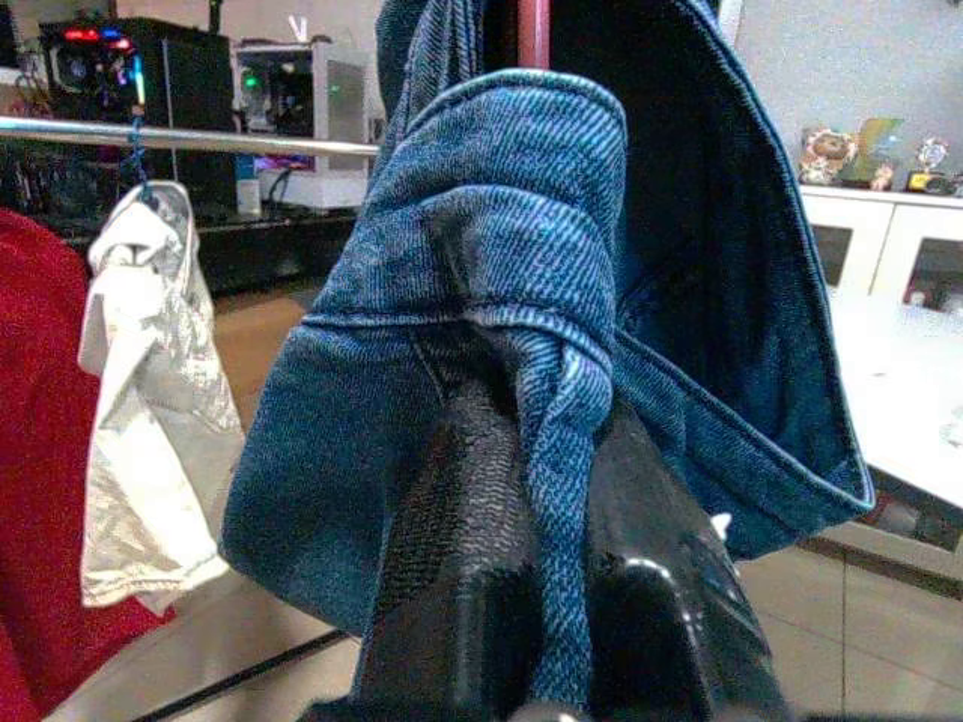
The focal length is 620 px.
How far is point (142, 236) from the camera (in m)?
0.65
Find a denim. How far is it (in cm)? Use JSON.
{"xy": [577, 247], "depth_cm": 7.4}
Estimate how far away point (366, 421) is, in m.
0.10
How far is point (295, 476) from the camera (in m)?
0.11
